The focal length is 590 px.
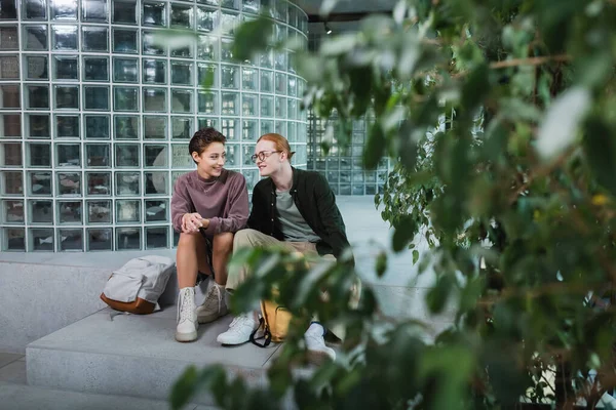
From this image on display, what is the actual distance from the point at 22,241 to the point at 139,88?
127 centimetres

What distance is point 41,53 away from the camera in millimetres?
3754

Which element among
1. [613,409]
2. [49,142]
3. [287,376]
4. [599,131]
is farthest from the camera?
[49,142]

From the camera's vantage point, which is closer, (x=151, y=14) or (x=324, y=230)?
(x=324, y=230)

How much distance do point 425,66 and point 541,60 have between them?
12cm

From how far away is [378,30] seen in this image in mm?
476

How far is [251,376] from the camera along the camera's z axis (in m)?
2.19

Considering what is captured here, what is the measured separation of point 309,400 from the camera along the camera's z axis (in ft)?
1.88

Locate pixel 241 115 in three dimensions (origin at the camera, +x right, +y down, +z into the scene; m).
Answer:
(-0.49, -0.66, 4.31)

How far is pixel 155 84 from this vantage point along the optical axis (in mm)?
3951

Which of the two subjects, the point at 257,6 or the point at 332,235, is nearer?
the point at 332,235

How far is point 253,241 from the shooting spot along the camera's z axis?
246 cm

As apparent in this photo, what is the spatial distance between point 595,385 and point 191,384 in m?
0.80

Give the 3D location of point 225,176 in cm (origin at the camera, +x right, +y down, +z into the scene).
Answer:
(-39, -13, 276)

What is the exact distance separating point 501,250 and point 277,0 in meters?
3.73

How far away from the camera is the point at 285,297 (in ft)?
1.96

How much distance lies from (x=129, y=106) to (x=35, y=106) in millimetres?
588

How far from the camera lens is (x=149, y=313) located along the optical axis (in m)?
2.92

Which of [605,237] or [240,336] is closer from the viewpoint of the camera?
[605,237]

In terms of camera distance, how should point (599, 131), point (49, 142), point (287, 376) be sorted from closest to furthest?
1. point (599, 131)
2. point (287, 376)
3. point (49, 142)

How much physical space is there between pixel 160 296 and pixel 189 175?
74 centimetres

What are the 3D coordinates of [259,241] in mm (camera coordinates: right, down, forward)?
(-206, 154, 2484)

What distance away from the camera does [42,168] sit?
3.81m
